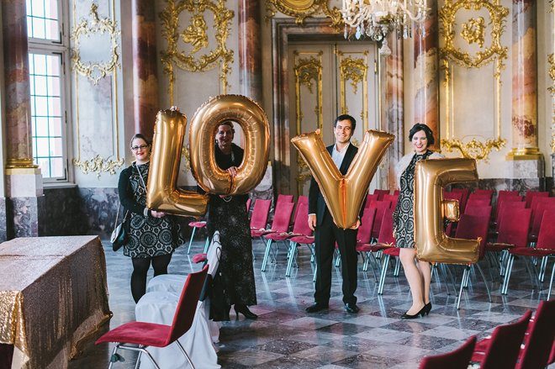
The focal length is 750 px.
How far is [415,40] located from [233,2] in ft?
11.1

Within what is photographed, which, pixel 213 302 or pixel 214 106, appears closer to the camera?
pixel 214 106

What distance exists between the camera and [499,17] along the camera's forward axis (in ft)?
44.9

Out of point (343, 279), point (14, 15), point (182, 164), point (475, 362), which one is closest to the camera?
point (475, 362)

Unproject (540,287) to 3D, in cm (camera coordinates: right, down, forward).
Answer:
(275, 108, 787)

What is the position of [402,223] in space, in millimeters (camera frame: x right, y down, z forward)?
(1055, 327, 6340)

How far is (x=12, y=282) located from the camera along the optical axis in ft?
13.8

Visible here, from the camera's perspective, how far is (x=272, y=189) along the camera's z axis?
1326 cm

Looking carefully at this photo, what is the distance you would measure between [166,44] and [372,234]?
20.0 feet

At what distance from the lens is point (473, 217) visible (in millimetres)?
7375

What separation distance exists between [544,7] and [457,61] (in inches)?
68.8

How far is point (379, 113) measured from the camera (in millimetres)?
14156

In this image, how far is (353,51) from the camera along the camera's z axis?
1420cm

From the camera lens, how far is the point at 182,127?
4.30 meters

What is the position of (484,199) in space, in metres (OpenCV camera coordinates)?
(2.78, 0.20, 10.08)

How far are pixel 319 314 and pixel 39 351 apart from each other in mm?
3045

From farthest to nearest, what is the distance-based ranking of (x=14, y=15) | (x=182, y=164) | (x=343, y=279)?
(x=182, y=164), (x=14, y=15), (x=343, y=279)

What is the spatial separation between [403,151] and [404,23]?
3.49 m

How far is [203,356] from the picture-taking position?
505cm

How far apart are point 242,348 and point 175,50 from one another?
8852 millimetres

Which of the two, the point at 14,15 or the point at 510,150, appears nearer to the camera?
the point at 14,15

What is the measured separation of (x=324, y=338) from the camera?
5.81m
